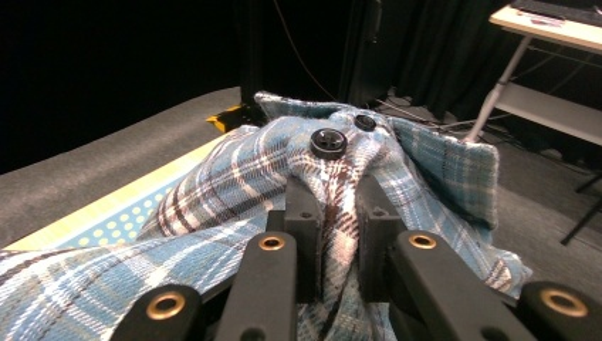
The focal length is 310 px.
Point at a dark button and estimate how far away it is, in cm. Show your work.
Location: (328, 139)
Edge pixels: (311, 140), (346, 148)
Apparent size = √((346 − 311)² + (148 − 140)²) = 36 px
Real size ≈ 1.2 cm
Distance from the camera = focal length × real size ÷ apparent size = 310 × 1.2 ÷ 36 = 10.3 cm
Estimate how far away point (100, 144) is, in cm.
152.3
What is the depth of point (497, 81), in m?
1.751
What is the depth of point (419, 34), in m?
1.877
